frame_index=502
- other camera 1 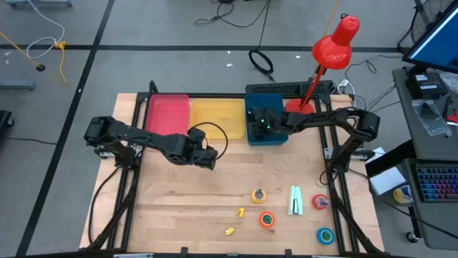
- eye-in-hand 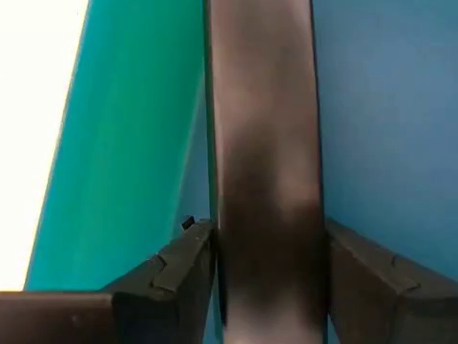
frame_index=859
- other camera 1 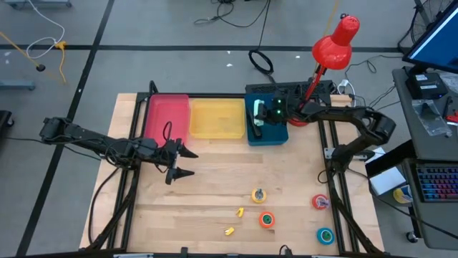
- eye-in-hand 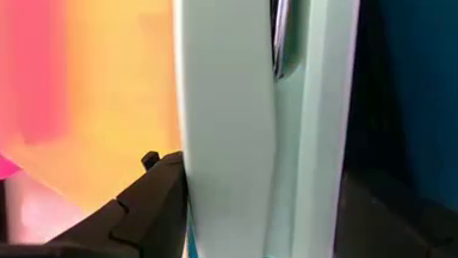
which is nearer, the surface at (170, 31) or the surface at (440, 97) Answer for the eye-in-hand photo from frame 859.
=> The surface at (440, 97)
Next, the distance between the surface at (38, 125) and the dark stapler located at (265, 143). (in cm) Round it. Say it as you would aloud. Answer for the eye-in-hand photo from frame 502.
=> Seventeen centimetres
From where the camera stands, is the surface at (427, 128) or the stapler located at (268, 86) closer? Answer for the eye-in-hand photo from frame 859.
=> The stapler located at (268, 86)
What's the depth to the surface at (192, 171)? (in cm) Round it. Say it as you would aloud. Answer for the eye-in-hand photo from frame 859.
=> Nine centimetres
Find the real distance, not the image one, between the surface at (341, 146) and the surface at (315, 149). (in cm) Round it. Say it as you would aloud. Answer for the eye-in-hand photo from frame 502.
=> Five centimetres
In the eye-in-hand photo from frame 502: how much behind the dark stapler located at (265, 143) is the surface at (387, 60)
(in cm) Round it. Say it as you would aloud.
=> Four centimetres
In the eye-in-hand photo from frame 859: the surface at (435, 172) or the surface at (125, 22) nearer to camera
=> The surface at (435, 172)
